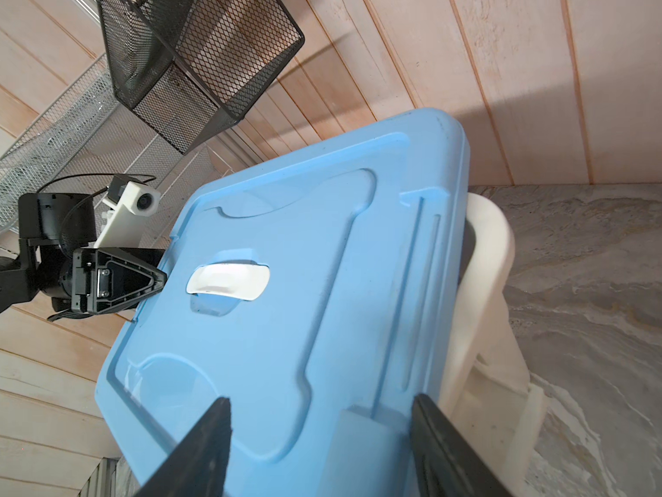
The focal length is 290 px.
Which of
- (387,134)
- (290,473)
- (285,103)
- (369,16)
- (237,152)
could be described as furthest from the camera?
(237,152)

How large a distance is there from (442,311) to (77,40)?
0.772m

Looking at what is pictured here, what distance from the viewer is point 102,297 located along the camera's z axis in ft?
0.960

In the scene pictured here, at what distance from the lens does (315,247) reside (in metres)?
0.169

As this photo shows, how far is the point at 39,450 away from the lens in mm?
585

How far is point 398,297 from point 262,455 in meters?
0.089

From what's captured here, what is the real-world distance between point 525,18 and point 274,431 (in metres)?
0.308

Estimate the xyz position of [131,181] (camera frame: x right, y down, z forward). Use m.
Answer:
(-0.236, -0.074, 0.331)

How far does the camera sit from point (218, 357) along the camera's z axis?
18.0 centimetres

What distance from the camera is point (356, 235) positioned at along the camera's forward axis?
15.5 centimetres

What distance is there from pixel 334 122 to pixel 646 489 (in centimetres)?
45.5

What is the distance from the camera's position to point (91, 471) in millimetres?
646

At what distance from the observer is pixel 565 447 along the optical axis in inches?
8.10

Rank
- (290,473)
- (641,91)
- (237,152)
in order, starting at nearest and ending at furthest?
(290,473) < (641,91) < (237,152)

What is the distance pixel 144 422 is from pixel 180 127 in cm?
47.2

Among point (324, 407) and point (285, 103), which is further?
point (285, 103)

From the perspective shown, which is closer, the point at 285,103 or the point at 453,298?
the point at 453,298

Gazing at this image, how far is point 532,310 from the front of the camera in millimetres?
264

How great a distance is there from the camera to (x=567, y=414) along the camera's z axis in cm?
21.4

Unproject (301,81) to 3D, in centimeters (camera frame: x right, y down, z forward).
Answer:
(-4.4, -23.0, 42.1)

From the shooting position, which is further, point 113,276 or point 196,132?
point 196,132

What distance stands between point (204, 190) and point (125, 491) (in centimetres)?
56.5

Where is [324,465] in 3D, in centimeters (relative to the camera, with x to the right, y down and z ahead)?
(-0.3, 7.1, 10.2)
